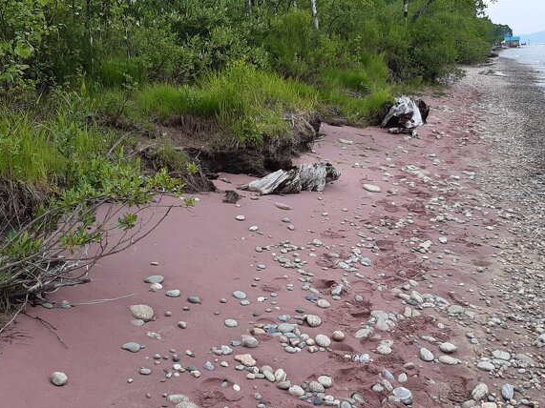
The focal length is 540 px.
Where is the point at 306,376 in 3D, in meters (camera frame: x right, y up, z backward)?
(0.33, -1.61, -5.17)

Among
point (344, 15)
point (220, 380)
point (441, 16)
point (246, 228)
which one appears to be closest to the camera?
point (220, 380)

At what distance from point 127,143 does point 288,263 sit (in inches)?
131

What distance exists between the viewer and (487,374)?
5.50 metres

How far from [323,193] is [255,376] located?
542 cm

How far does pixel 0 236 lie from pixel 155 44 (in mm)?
7179

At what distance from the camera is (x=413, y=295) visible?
272 inches

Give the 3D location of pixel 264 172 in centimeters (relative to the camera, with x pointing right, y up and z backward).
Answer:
(-12, 60, -998)

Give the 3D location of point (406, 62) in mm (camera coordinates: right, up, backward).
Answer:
(6676, 7061, -26276)

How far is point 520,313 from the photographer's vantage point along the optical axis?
674 centimetres

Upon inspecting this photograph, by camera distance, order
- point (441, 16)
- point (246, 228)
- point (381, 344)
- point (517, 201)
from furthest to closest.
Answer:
1. point (441, 16)
2. point (517, 201)
3. point (246, 228)
4. point (381, 344)

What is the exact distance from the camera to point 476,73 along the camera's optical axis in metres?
47.6

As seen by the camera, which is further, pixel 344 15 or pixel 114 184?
pixel 344 15

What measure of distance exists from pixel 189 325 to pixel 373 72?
56.4 ft

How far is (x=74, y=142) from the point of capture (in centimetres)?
668

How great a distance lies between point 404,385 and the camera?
5.21 meters

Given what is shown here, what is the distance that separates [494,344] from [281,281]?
101 inches

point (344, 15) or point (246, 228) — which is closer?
point (246, 228)

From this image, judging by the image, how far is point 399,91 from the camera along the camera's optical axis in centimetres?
2268

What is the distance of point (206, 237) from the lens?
7.32 m

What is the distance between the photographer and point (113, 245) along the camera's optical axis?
21.3ft

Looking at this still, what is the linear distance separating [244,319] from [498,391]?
8.62 feet

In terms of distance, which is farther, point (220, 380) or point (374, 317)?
point (374, 317)
